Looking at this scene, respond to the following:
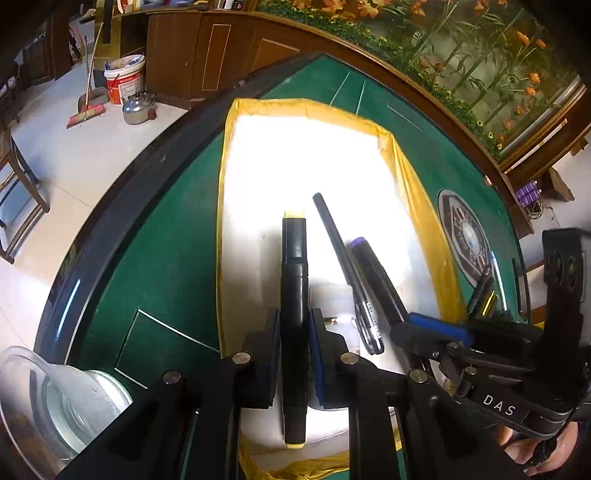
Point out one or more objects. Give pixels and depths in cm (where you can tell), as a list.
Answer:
- clear glass bowl [63, 399]
- thin black pen [344, 266]: 17.5 cm

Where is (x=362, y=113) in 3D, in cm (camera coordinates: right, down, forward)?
(11.9, -23.9, 31.7)

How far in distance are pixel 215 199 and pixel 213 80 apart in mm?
1420

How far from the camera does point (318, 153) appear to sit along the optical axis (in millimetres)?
220

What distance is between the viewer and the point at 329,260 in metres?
0.175

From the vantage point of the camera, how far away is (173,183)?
0.517ft

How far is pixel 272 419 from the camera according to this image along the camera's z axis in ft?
0.369

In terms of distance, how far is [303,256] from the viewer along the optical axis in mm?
117

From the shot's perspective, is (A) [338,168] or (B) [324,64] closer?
(A) [338,168]

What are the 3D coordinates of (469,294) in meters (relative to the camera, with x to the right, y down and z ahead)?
(0.247, 0.056, 0.241)

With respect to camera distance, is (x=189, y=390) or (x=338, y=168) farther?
(x=338, y=168)

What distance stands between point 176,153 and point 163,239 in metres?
0.081

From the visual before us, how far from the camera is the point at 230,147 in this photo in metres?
0.183

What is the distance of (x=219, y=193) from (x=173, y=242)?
0.162ft

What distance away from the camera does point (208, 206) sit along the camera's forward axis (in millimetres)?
162

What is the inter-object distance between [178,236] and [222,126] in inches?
5.04

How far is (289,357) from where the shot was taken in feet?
0.364
